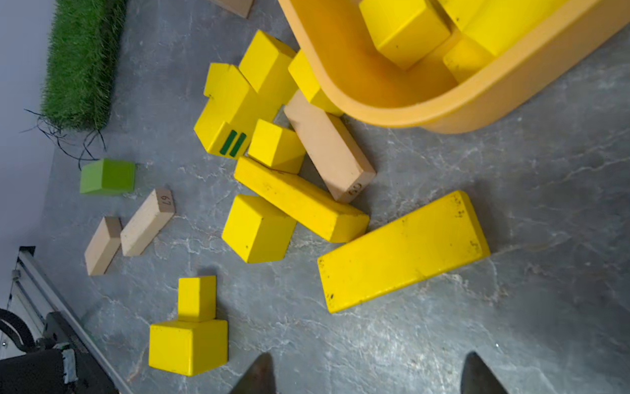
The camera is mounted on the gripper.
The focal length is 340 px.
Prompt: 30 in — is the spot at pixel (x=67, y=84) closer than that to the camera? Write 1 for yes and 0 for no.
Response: 1

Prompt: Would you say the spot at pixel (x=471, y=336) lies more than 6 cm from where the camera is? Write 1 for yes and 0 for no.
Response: 1

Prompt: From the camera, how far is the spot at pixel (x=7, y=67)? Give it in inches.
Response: It's roughly 23.5 in from the lens.

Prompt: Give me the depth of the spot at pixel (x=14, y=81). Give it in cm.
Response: I'd estimate 60.4 cm.

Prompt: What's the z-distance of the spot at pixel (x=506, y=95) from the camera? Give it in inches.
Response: The spot at pixel (x=506, y=95) sits about 4.5 in away.

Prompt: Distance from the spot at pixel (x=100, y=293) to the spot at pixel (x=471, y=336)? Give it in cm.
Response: Straight line: 42.0 cm.

